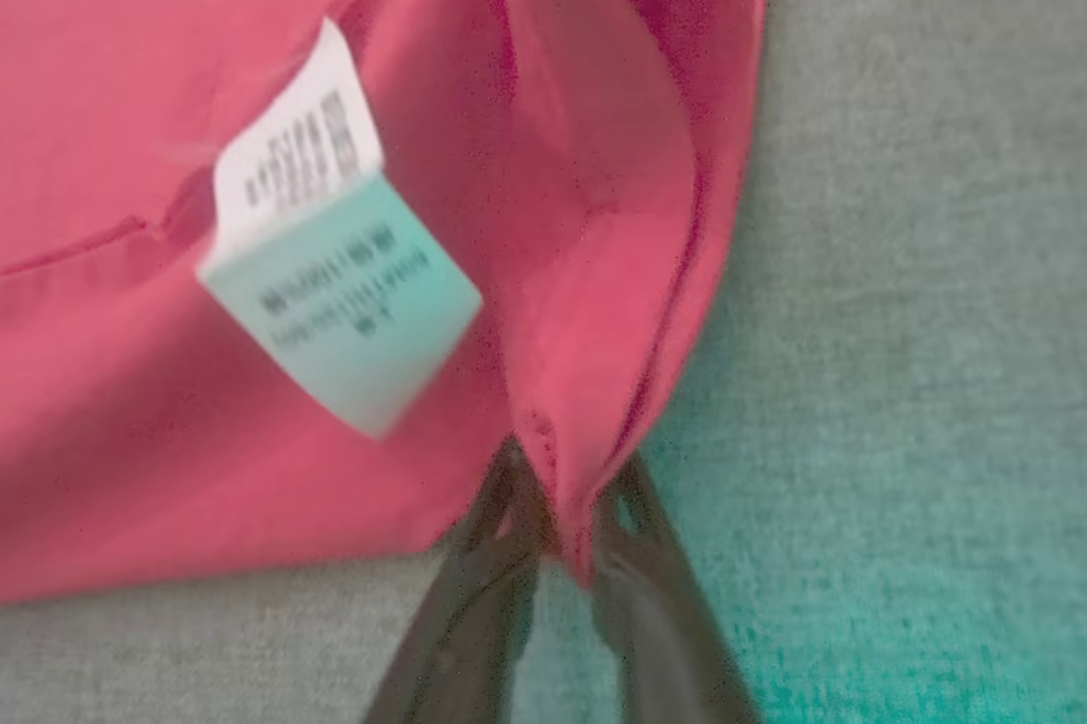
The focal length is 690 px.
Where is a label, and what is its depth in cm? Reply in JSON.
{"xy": [331, 268], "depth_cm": 8.2}
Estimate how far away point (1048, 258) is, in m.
0.09
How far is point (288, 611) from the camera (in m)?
0.11
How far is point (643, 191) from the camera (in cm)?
10.0
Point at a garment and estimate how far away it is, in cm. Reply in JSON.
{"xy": [9, 326], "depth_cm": 13.8}
